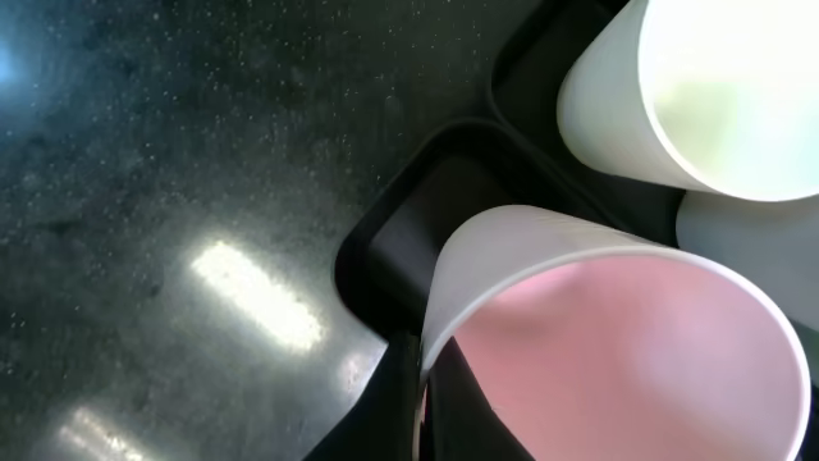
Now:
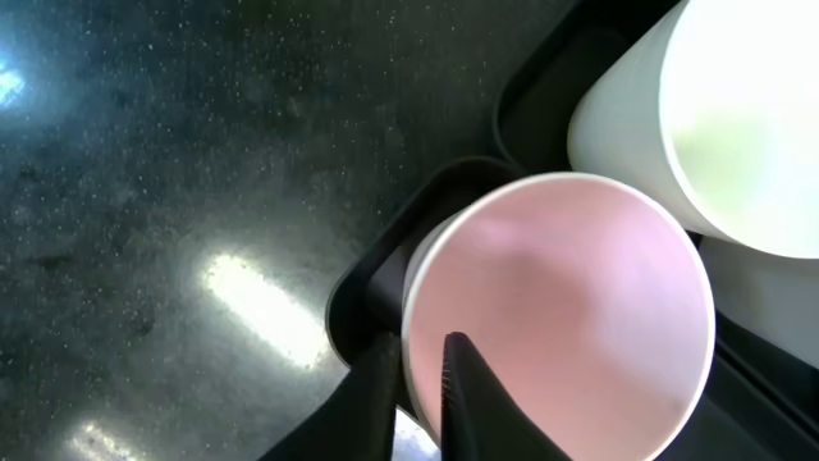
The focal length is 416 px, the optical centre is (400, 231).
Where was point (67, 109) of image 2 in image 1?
[74, 78]
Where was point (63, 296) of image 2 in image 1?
[73, 260]
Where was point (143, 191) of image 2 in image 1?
[151, 158]
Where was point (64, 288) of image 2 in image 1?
[74, 253]
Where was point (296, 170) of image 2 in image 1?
[298, 138]
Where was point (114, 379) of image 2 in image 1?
[124, 340]
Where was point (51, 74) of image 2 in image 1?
[58, 43]
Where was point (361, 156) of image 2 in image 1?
[361, 124]
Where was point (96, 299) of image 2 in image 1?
[106, 262]
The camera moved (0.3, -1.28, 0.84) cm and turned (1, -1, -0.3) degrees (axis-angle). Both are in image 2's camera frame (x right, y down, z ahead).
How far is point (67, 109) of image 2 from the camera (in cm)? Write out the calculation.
In image 1: (74, 78)
Lens distortion: small
With the camera's turn undone = (74, 78) rotated by (-1, 1, 0.3) degrees = (88, 87)
Parallax in y = 87 - 109 = -22 px
Pixels from centre = 87 - 231 = -144 px
Depth = (focal length * move down - pixels from centre * move ahead) / parallax = (416 * (-1.28) - (-144) * 0.84) / (-22) = (-532.48 - (-120.96)) / (-22) = -411.52 / (-22) = 18.7 cm
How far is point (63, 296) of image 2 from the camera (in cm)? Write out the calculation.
In image 1: (73, 260)
Lens distortion: small
With the camera's turn undone = (73, 260) rotated by (-1, 1, 0.3) degrees = (84, 265)
Parallax in y = 265 - 296 = -31 px
Pixels from centre = 265 - 231 = 34 px
Depth = (focal length * move down - pixels from centre * move ahead) / parallax = (416 * (-1.28) - 34 * 0.84) / (-31) = (-532.48 - 28.56) / (-31) = -561.04 / (-31) = 18.1 cm
